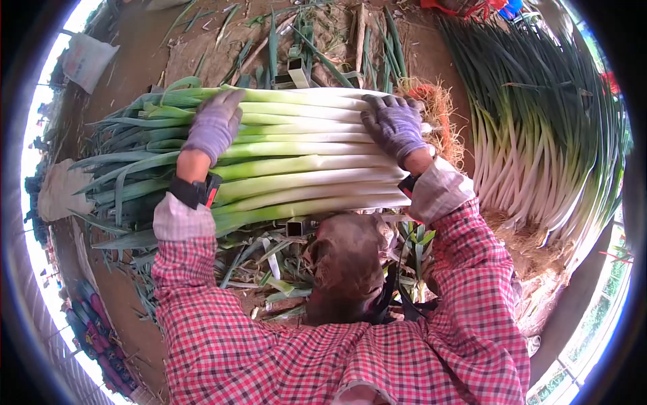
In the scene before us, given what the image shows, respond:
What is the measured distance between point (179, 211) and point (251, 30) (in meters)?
0.990

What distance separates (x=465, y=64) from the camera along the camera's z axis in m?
0.610

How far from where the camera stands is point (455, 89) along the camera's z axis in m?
0.651

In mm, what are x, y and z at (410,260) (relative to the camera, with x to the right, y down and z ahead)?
(333, 222, 716)

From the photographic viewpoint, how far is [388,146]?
1.077 ft

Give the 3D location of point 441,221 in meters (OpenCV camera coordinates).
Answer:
(0.168, 0.029, 0.258)

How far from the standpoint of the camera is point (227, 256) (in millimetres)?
794

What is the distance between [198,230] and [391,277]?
1.553ft

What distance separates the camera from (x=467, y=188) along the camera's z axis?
0.252 metres

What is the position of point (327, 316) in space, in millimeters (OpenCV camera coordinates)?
(9, 211, 340)

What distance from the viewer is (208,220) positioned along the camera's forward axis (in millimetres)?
252

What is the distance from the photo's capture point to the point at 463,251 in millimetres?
222

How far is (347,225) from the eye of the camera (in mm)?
309

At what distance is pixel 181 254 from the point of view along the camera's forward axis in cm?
22.1
